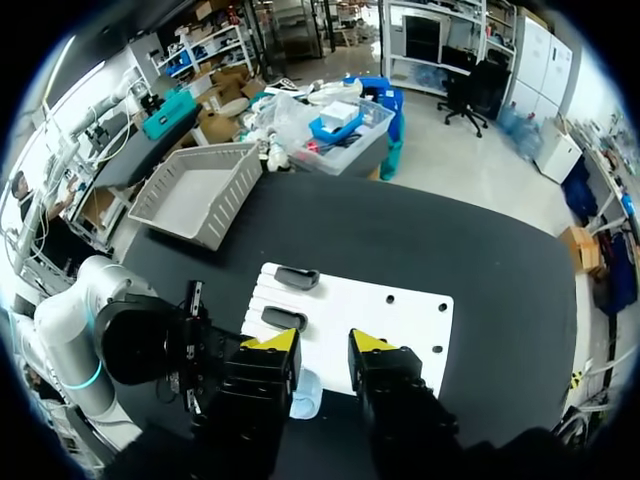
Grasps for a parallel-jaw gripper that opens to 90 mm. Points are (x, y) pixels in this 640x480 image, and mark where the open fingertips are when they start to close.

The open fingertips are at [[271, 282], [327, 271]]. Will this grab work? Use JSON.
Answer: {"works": true}

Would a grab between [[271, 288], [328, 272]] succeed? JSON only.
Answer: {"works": true}

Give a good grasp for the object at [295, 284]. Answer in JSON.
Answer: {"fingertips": [[295, 297], [303, 266]]}

